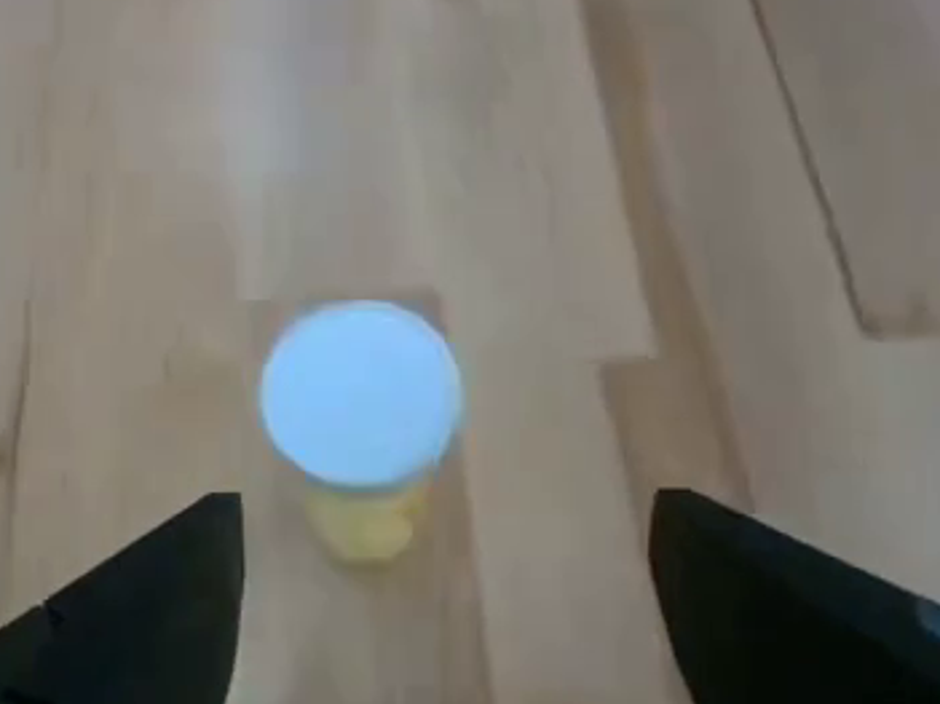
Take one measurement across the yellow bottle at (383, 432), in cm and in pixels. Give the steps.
True size ≈ 2.4 cm
Endpoints: (266, 432), (456, 432)
Size in pixels = 456 − 266 = 190 px
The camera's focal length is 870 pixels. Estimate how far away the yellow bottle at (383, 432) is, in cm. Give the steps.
Depth = focal length × true size ÷ size in pixels = 870 × 2.4 ÷ 190 = 11.0 cm
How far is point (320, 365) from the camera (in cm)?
11.5
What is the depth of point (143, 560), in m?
0.083
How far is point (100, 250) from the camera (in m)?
0.192
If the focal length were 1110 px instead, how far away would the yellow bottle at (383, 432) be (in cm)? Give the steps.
Depth = focal length × true size ÷ size in pixels = 1110 × 2.4 ÷ 190 = 14.0 cm
